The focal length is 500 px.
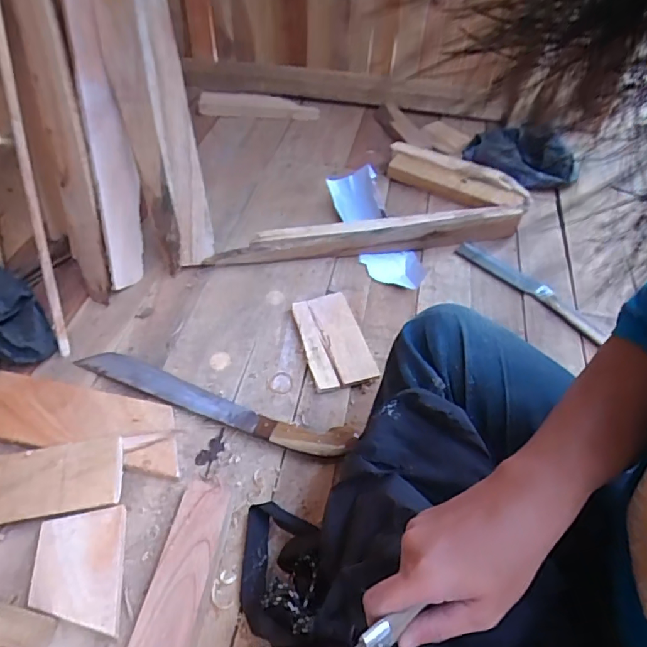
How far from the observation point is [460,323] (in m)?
0.565

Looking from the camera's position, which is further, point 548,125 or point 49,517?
point 548,125

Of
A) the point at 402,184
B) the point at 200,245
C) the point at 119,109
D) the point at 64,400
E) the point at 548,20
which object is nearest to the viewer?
the point at 64,400

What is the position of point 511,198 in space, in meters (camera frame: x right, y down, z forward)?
(0.383, -0.255, 1.013)

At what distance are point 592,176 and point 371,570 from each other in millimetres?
1016

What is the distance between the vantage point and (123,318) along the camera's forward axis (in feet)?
2.716

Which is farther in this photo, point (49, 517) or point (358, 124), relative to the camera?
point (358, 124)

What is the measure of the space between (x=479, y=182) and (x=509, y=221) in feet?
0.465

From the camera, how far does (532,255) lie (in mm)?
953

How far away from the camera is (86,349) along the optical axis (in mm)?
781

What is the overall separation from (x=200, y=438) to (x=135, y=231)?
0.410m

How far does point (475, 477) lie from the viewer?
0.468 meters

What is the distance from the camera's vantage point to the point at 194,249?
90.1 cm

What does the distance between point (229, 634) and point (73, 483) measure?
0.831ft

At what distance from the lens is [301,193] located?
1.116 meters

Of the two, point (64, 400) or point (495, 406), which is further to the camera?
point (64, 400)

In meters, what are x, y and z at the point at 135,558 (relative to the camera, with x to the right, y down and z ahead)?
(-0.219, 0.274, 0.577)

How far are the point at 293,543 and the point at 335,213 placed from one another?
2.376 ft

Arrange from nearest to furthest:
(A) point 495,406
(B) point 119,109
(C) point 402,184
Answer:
(A) point 495,406
(B) point 119,109
(C) point 402,184

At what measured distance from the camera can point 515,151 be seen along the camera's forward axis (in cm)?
113.5

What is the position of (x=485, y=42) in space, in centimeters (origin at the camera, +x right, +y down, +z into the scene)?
(44.3, -76.7, 135.2)

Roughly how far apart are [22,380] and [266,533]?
0.414m

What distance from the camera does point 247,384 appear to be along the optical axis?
2.437 feet
